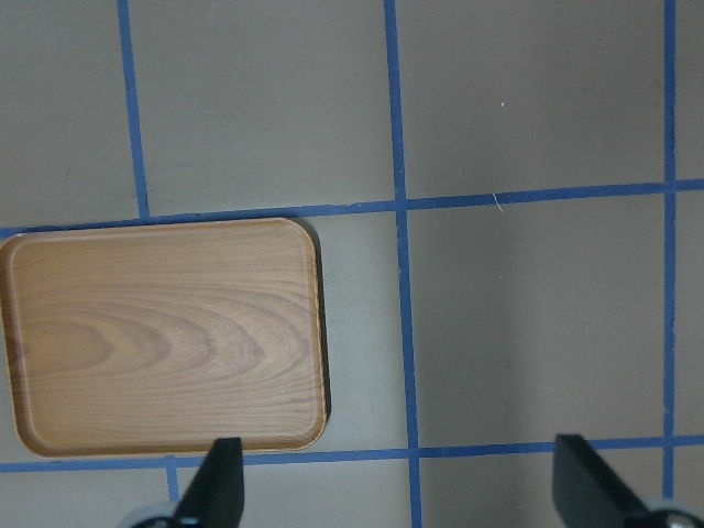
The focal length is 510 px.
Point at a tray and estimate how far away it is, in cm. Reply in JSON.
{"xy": [157, 338], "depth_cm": 49.9}
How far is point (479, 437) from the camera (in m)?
0.496
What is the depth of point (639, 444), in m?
0.489
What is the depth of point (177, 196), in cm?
48.4
